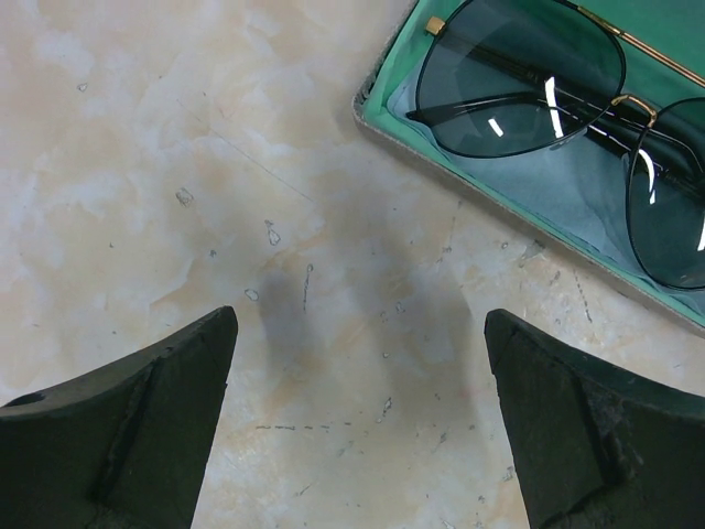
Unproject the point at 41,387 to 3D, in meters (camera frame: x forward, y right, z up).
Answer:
(0.175, -0.130, -0.050)

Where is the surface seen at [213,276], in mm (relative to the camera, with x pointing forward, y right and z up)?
(170, -57, -4)

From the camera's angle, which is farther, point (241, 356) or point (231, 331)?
point (241, 356)

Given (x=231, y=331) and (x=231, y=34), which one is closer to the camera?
(x=231, y=331)

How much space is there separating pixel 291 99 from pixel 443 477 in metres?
0.159

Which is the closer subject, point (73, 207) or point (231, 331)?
point (231, 331)

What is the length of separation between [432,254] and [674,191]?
8.4 centimetres

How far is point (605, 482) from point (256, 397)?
127 millimetres

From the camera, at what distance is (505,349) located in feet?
0.424

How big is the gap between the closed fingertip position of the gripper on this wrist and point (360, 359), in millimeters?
25

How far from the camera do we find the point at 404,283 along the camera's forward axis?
166 millimetres

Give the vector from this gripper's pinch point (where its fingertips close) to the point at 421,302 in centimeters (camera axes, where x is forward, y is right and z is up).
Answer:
(1.6, 2.3, 0.5)

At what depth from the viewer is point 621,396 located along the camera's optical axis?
0.075m

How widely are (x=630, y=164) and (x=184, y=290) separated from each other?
0.171m

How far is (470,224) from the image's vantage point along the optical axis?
16.4 centimetres

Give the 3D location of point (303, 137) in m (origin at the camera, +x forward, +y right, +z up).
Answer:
(0.167, -0.021, 0.050)

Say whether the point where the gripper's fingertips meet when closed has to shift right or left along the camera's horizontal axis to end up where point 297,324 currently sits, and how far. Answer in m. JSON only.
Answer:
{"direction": "left", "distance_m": 0.024}

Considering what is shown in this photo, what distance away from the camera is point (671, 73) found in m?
0.136

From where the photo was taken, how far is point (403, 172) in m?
0.165

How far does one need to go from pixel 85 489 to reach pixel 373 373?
0.110 m

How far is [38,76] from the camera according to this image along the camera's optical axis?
0.173 meters

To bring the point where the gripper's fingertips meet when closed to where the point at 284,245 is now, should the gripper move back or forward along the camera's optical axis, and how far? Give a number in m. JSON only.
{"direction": "forward", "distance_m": 0.019}

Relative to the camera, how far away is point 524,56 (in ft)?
0.471

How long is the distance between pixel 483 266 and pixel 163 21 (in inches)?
6.26

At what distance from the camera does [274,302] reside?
0.169 meters
